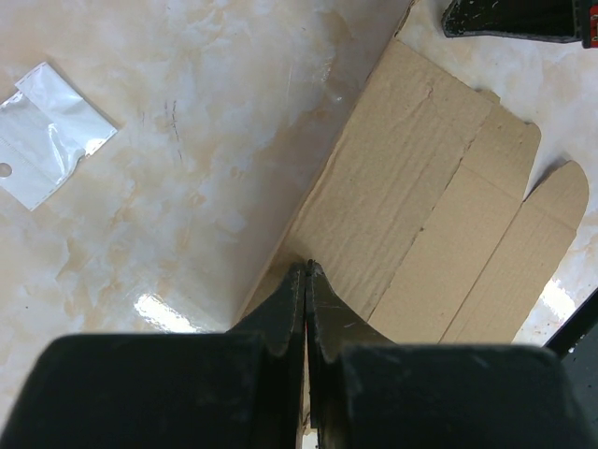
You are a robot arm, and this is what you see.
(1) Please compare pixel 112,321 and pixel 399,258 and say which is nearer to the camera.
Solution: pixel 399,258
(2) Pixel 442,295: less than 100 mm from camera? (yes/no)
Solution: no
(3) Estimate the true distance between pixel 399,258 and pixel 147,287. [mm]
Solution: around 166 mm
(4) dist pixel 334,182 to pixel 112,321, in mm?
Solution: around 179 mm
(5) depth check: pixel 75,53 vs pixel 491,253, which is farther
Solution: pixel 491,253
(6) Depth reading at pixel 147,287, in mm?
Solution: around 233 mm
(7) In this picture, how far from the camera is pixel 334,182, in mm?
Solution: around 146 mm
